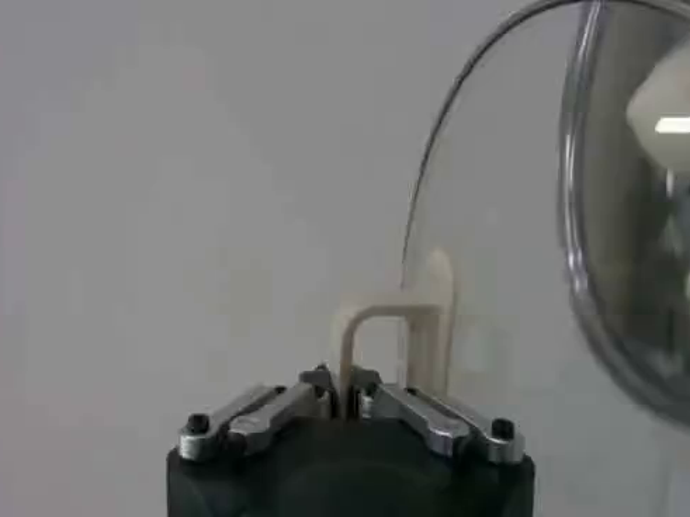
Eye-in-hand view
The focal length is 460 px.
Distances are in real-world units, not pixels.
how far away is the spot at (x=134, y=62) from the spot at (x=151, y=233)
Answer:
20.7 cm
how far away is the spot at (x=160, y=222) from the spot at (x=207, y=84)
Answer:
17.7 cm
how far away is the spot at (x=590, y=34) from the spot at (x=527, y=158)
Answer:
18.0 cm
